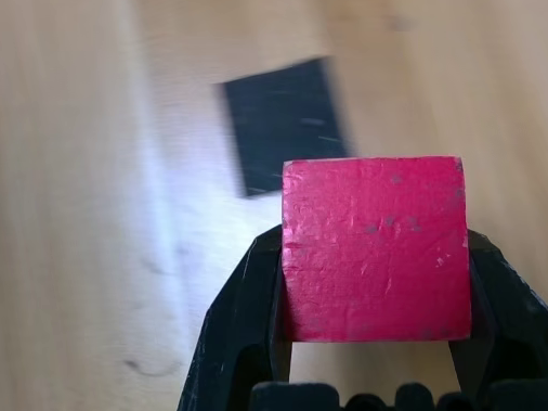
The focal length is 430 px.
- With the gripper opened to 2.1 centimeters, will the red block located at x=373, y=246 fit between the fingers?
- Nope.
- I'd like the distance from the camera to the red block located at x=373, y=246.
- 9 centimeters.
